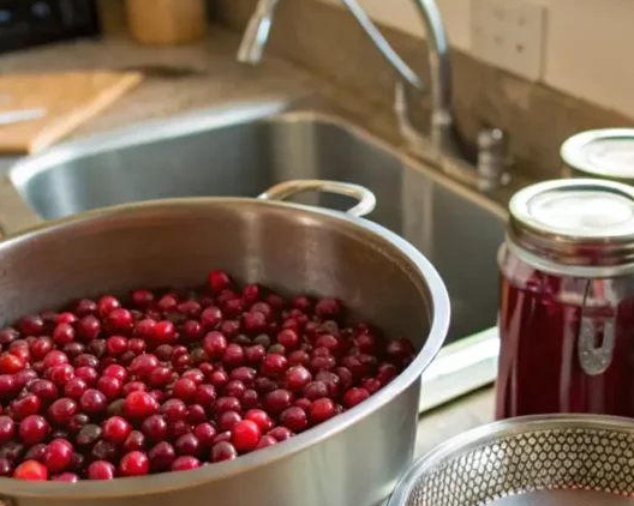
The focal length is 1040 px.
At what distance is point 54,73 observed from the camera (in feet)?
5.54

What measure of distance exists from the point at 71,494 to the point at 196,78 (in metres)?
1.21

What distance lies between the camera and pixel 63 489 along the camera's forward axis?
1.69ft

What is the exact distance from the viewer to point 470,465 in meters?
0.70

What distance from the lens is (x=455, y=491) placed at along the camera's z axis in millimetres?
695

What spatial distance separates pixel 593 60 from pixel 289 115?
20.9 inches

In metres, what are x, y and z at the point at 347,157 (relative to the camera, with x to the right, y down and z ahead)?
(0.04, -0.14, 1.49)

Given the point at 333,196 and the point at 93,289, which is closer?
the point at 93,289

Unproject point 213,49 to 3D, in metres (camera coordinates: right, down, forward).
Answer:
(-0.18, -0.35, 1.82)

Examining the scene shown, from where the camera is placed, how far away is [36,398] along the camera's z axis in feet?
2.38

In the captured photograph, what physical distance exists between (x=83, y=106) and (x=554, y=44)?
26.9 inches

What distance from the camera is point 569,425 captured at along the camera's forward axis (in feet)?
2.34

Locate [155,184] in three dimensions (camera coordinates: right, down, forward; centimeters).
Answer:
(-23, -10, 148)

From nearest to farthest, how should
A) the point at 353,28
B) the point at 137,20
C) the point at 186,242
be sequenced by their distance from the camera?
the point at 186,242 → the point at 353,28 → the point at 137,20

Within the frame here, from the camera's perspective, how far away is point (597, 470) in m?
0.72

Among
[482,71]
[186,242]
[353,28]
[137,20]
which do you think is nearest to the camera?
[186,242]

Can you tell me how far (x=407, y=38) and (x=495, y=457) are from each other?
837 millimetres

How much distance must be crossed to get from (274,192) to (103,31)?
1.12 m

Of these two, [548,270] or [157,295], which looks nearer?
[548,270]

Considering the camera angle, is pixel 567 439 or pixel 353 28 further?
pixel 353 28

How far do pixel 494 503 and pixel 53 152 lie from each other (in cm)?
88

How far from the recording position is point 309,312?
2.87 ft

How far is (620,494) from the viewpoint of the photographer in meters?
0.72
